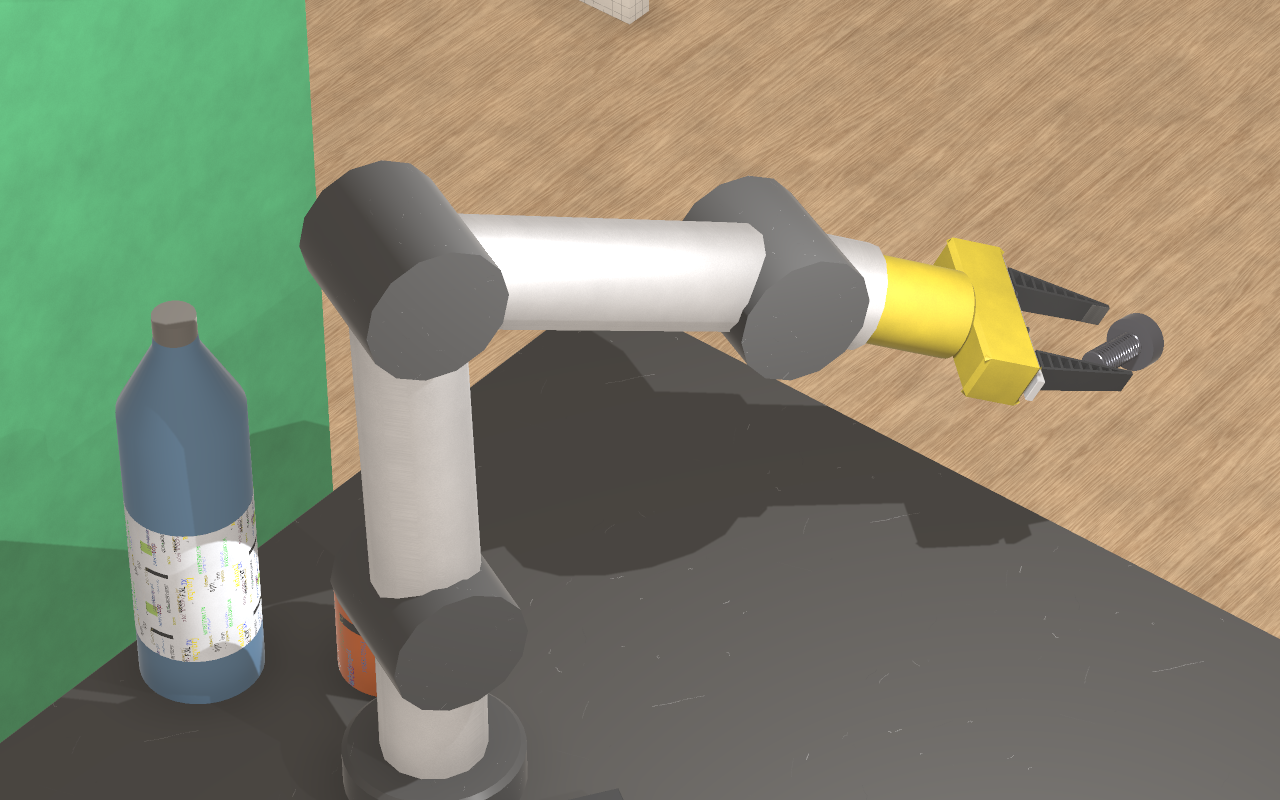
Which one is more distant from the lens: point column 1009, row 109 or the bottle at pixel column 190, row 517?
Point column 1009, row 109
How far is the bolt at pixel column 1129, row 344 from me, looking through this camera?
10.9 ft
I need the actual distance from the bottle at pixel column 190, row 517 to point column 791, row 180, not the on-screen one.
6.2 ft
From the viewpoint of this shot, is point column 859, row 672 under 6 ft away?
No
